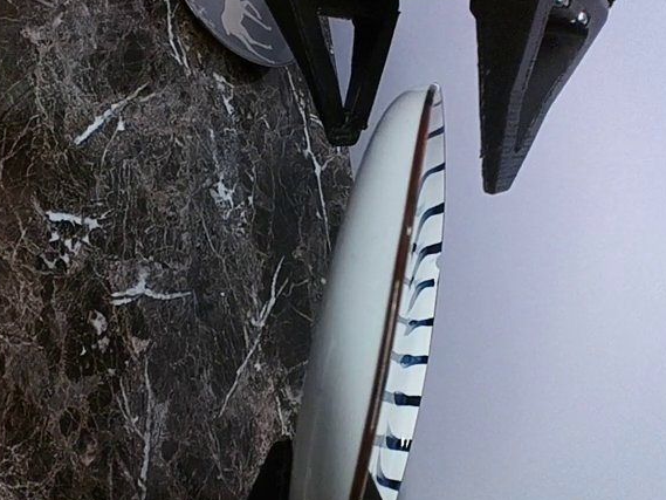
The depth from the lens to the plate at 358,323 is 6.1 centimetres.
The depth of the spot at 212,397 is 30.4 centimetres.
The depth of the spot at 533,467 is 45.0 centimetres.
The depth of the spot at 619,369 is 39.4 centimetres.
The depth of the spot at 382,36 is 15.9 centimetres.
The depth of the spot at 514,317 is 47.0 centimetres.
